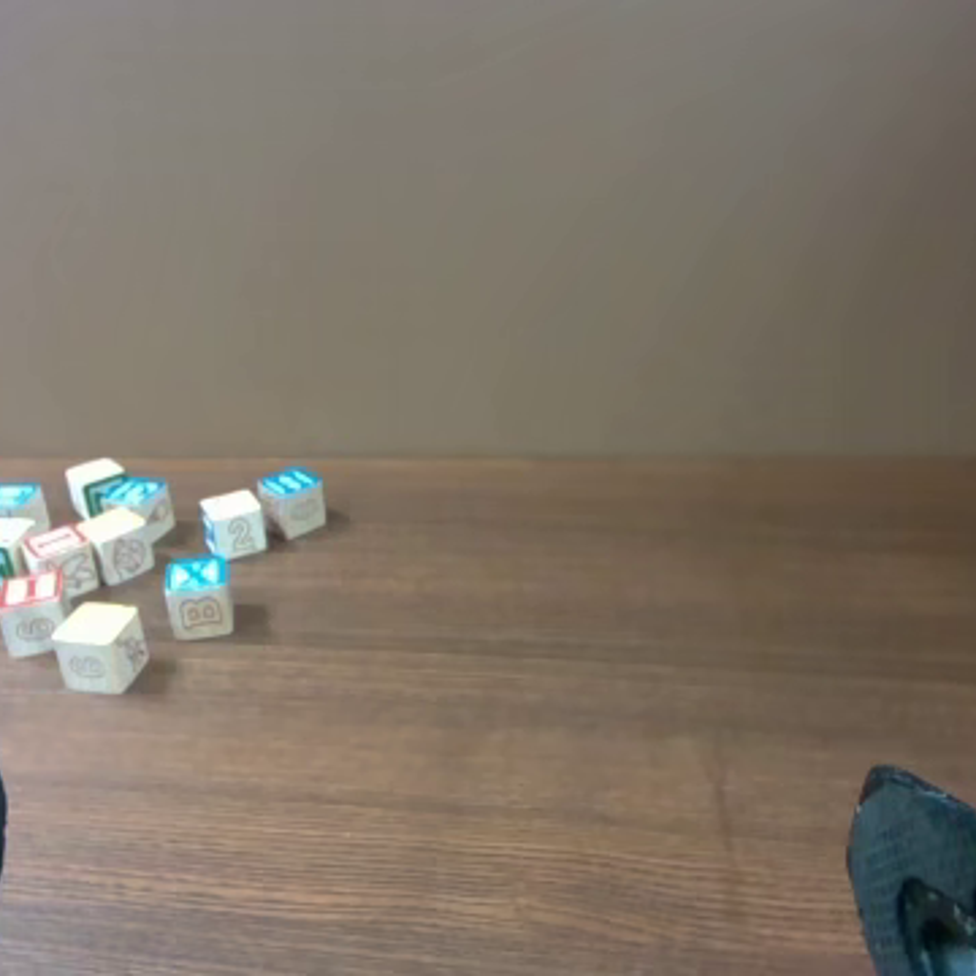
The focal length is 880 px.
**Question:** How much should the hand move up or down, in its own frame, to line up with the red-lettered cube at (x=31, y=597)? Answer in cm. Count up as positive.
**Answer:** -16.0

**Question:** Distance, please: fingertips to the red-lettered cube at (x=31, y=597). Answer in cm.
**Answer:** 39.4

